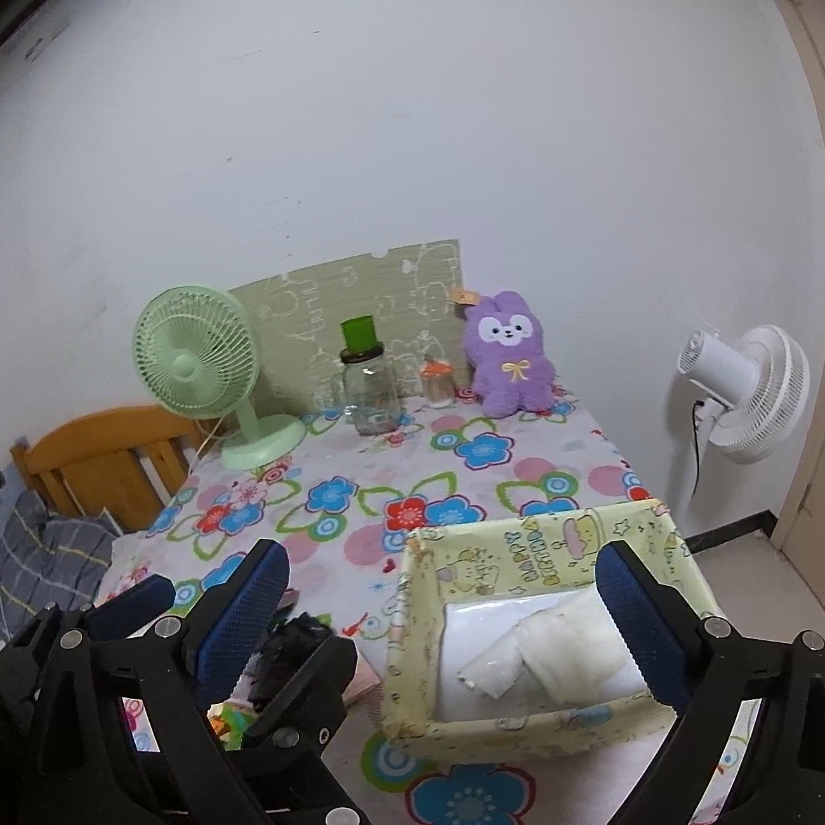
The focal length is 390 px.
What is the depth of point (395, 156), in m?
0.55
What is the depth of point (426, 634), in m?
0.24
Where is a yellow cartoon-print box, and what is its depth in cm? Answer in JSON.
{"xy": [572, 553], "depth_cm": 28.0}
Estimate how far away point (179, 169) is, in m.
0.50
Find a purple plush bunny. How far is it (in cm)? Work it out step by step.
Position in the image: (511, 359)
Opposite edges: (465, 359), (544, 342)
Apparent size = sqrt((544 - 465)^2 + (359 - 342)^2) = 81 px
True size: about 13.5 cm
Distance from the camera = focal length * true size / apparent size = 390 * 13.5 / 81 = 65.0 cm
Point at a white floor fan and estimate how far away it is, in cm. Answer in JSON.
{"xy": [743, 394], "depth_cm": 57.0}
